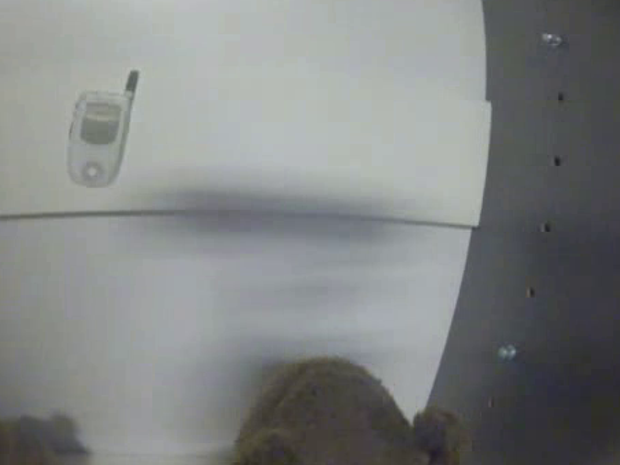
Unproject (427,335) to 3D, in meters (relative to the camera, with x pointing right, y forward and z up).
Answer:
(0.067, 0.242, -0.064)

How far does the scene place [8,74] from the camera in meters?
0.17

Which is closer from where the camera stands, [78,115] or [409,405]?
[78,115]

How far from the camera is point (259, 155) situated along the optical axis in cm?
20.2

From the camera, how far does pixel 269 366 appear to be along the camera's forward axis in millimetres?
228

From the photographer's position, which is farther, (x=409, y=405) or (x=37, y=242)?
(x=409, y=405)

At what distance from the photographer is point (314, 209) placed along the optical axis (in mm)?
213

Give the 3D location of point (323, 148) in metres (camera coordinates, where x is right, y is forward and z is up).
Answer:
(0.007, 0.208, 0.045)

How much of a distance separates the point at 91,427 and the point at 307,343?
0.14 meters

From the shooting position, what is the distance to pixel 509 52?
19.4cm

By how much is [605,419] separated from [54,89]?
0.27 meters

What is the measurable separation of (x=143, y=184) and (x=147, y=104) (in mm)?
42

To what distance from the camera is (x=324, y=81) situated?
0.659 feet

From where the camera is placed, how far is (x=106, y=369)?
0.21 m

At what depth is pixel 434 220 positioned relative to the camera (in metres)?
0.23

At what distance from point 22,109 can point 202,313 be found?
0.481ft

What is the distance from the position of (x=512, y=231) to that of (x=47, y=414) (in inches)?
10.82

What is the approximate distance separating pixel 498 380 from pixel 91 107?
9.34 inches

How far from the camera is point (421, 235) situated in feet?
0.75

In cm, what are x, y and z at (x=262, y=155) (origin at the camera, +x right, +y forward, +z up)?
(-2.0, 20.3, 4.1)
